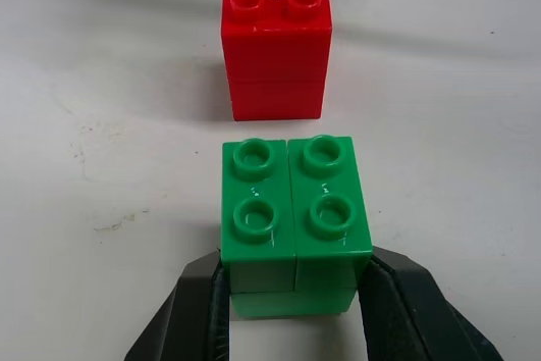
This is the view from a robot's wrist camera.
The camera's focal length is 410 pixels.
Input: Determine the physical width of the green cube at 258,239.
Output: Probably around 1.6 cm.
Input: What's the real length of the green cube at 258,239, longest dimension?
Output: It comes to about 3.7 cm.
